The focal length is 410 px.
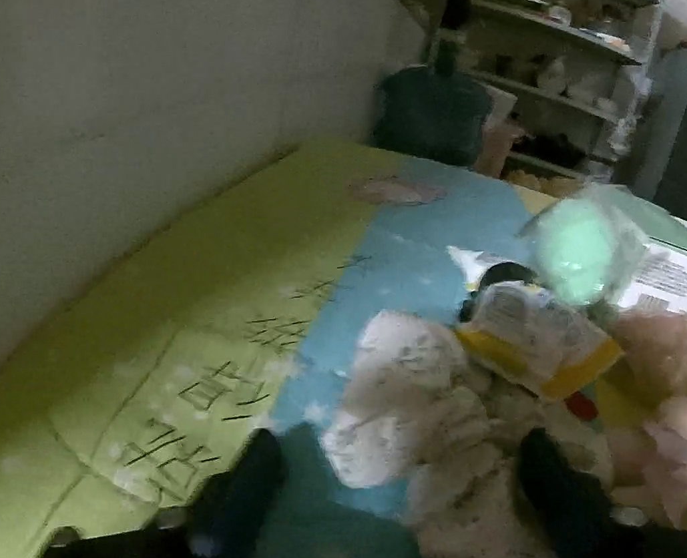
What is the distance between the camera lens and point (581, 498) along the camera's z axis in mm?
64

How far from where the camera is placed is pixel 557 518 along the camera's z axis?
68mm

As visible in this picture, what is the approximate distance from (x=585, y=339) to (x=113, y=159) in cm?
23.5

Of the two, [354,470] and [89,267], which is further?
[89,267]

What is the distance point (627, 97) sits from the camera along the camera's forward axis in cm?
150.3

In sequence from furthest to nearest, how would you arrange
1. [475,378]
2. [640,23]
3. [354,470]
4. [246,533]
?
[640,23], [475,378], [354,470], [246,533]

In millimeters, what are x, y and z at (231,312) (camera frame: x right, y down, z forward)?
(-51, 14, 179)

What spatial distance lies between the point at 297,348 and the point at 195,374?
0.141ft

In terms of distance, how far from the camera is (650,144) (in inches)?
61.41

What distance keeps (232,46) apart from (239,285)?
19.5 cm

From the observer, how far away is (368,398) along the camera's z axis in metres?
0.111

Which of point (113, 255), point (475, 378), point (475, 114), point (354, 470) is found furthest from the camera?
point (475, 114)

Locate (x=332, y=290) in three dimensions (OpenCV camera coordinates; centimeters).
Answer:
(-0.5, 0.5, 20.3)

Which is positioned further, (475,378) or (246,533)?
(475,378)

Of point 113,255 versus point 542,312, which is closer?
point 542,312

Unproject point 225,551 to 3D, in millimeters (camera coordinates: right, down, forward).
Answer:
(-25, 51, 63)

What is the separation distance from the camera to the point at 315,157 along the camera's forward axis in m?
0.405

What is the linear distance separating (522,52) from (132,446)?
225.1cm

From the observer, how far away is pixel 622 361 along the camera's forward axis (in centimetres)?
15.4

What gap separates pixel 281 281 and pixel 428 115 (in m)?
0.826

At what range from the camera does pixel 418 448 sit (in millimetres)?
102

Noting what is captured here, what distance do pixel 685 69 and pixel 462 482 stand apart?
218.9 cm

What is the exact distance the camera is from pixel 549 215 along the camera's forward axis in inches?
6.90
